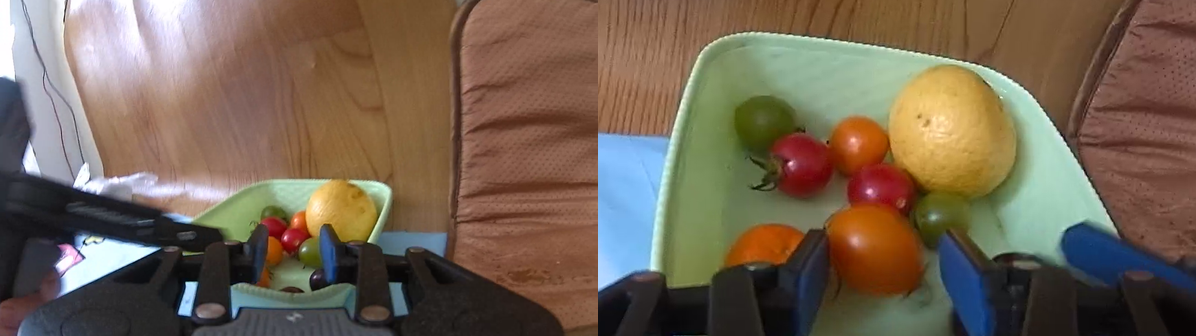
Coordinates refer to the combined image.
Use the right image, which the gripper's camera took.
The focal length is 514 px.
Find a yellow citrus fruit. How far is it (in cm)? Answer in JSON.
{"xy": [952, 129], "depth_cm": 22.3}
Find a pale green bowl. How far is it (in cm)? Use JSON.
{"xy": [688, 146], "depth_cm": 18.1}
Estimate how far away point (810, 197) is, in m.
0.233
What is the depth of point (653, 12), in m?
0.242
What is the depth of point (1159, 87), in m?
0.314
